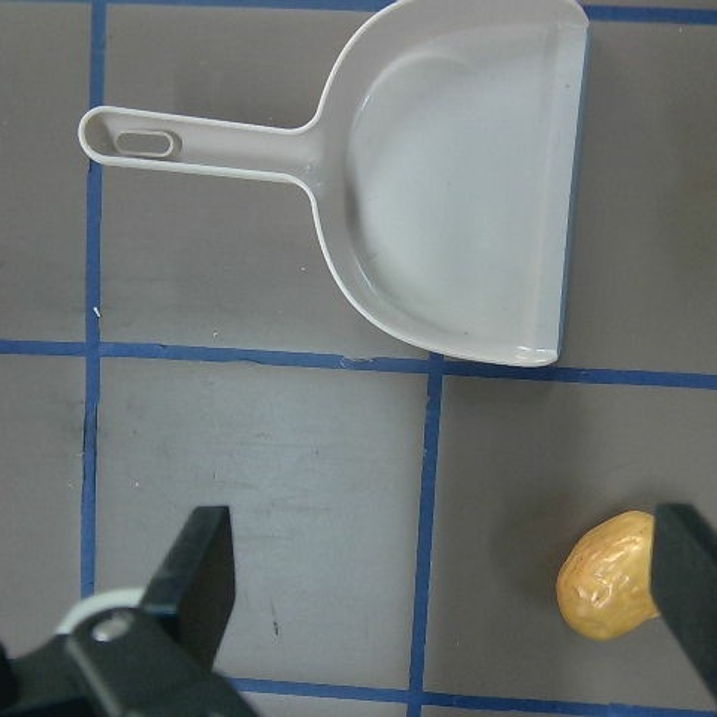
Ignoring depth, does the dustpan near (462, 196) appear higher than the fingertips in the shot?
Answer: yes
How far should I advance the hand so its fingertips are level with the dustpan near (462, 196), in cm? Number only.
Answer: 32.6
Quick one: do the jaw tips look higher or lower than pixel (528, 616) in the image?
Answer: higher
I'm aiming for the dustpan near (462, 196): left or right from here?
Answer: right
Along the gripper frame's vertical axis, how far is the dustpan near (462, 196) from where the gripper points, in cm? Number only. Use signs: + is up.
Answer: 7.9
